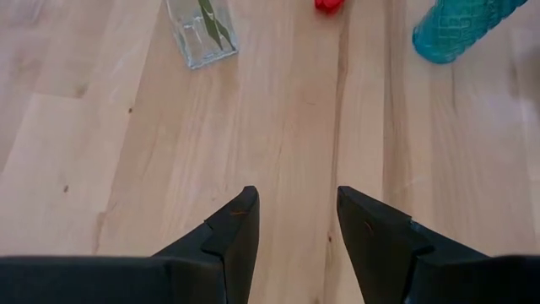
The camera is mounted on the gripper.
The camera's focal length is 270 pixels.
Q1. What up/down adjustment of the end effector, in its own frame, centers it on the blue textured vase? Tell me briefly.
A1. Estimate: 0.086 meters up.

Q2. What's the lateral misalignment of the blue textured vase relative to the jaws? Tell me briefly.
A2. 0.155 meters right, more or less.

